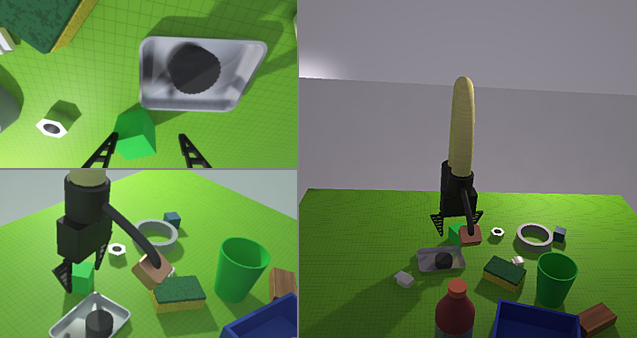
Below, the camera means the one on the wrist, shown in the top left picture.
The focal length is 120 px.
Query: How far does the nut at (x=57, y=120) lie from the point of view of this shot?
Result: 14.2 centimetres
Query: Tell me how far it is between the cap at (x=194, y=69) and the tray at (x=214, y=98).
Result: 6.3 centimetres
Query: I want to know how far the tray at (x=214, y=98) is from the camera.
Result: 13.9 centimetres
